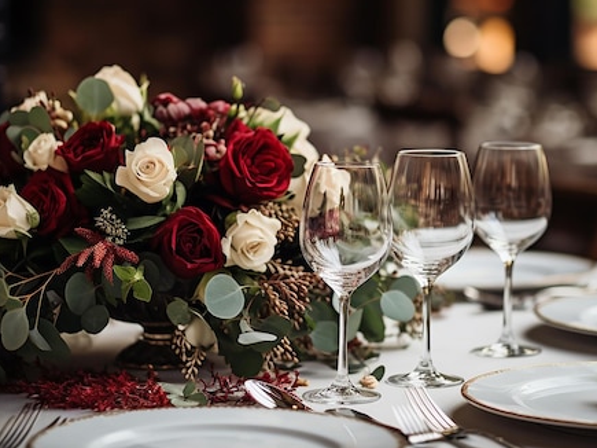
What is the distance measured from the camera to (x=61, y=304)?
139 cm

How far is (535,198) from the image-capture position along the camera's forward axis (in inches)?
61.5

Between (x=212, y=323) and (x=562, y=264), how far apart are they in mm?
892

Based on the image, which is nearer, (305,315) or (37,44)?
(305,315)

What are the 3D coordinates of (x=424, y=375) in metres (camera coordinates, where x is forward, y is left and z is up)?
(1.39, -0.14, -0.17)

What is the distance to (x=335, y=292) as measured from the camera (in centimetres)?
132

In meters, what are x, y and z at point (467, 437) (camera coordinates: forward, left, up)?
(1.16, -0.16, -0.20)

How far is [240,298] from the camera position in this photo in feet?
4.48

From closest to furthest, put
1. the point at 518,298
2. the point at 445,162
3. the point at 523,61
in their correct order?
1. the point at 445,162
2. the point at 518,298
3. the point at 523,61

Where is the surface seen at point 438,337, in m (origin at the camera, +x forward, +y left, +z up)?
(1.64, -0.18, -0.15)

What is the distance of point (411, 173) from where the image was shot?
4.39ft

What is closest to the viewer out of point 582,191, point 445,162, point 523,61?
point 445,162

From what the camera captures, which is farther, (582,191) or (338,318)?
(582,191)

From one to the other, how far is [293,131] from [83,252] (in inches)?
13.8

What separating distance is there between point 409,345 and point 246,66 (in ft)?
22.5

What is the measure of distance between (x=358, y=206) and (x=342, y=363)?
0.17m

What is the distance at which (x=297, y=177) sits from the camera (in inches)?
58.9

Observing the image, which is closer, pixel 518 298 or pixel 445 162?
pixel 445 162

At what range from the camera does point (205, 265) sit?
53.7 inches

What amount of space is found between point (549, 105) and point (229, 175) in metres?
4.52

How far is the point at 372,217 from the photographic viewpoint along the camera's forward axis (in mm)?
1253

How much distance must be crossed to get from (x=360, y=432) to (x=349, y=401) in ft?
0.66

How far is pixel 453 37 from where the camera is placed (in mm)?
10859
